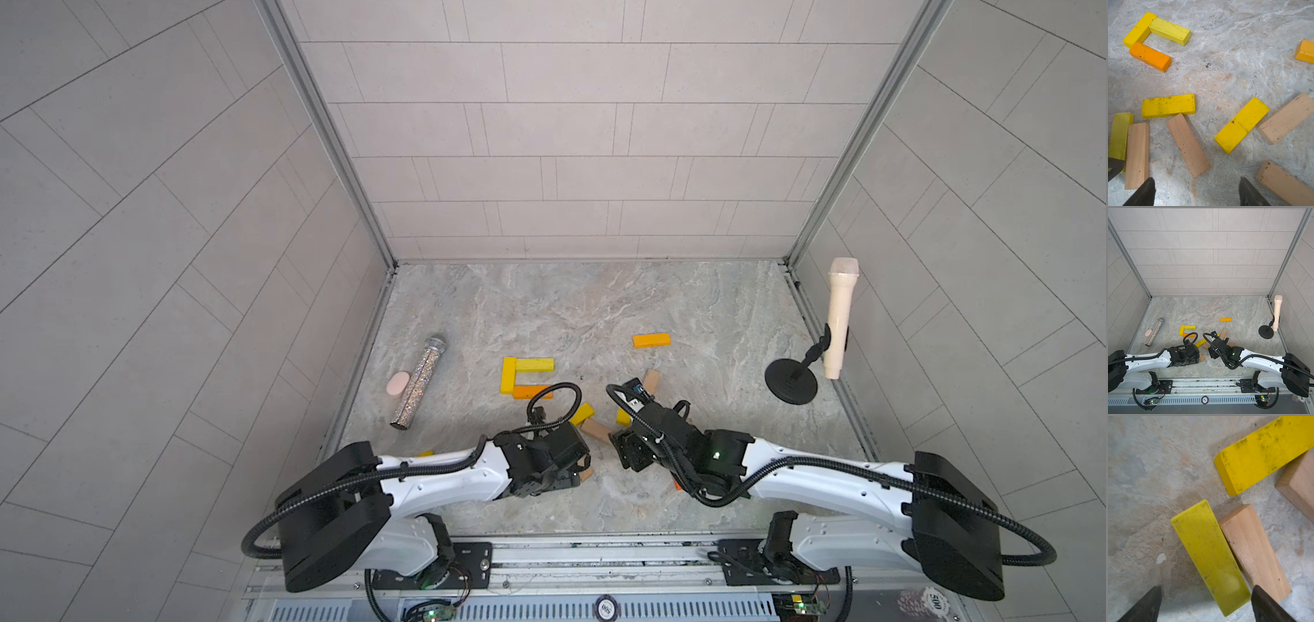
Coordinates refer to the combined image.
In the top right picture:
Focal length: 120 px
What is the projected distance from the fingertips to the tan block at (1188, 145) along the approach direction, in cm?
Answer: 7.9 cm.
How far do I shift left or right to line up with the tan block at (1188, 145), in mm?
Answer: Left 11 mm.
